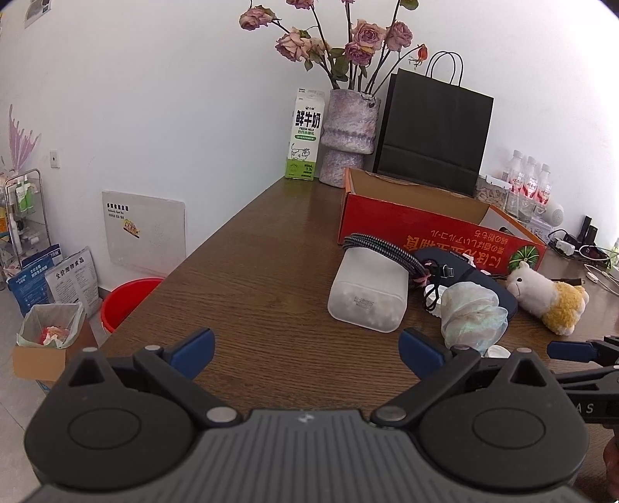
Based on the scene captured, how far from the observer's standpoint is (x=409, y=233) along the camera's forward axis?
1.131 ft

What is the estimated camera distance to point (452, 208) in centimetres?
53.1

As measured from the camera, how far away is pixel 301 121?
0.623m

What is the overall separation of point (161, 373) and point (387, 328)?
7.23 inches

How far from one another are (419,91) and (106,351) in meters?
0.714

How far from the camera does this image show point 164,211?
0.896 metres

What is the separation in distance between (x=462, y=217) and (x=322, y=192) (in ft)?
1.000

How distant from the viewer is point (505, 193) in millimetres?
594

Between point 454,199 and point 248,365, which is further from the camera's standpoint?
point 454,199

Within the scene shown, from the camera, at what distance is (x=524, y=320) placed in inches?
10.40

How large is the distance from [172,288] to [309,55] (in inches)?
20.98

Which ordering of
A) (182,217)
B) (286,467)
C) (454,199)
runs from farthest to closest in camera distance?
(182,217)
(454,199)
(286,467)

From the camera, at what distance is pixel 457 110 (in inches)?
21.35

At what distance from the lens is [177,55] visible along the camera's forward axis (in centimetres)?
66.1

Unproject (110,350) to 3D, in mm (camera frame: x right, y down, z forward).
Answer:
(-138, 64, 161)

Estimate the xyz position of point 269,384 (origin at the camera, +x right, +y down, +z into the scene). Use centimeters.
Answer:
(-2.4, 7.8, 16.8)

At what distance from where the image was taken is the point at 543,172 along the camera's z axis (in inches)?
23.94

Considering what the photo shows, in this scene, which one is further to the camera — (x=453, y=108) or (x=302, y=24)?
(x=302, y=24)

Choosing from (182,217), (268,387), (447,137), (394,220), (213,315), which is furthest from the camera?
(182,217)

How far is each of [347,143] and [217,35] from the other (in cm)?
52.7

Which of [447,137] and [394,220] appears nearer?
[394,220]

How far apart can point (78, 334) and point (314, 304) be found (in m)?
0.768

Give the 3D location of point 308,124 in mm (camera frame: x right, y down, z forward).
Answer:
(4, -317, 628)
